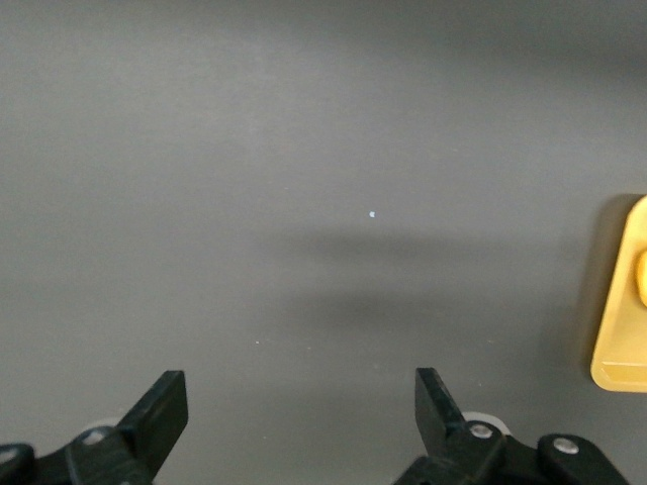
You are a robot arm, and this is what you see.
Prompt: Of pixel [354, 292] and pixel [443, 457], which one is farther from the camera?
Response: Pixel [354, 292]

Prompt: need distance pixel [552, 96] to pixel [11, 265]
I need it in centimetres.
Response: Around 66.9 centimeters

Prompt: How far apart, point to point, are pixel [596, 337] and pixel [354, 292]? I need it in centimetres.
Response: Around 33.8 centimeters

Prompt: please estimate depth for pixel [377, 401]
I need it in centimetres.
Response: Around 53.3 centimeters

